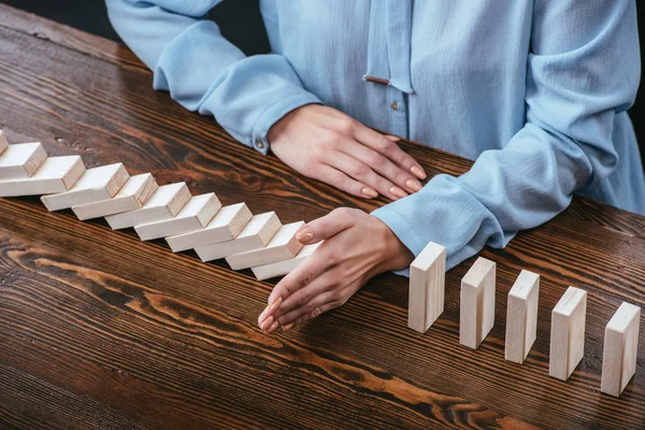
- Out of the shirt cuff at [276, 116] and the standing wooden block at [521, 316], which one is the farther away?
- The shirt cuff
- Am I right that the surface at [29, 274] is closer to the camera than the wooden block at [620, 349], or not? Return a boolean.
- False
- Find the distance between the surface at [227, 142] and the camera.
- 133.7cm
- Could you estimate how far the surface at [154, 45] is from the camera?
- 142.1cm
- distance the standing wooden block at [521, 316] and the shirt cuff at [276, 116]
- 38.6cm
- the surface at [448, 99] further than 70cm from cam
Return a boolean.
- True
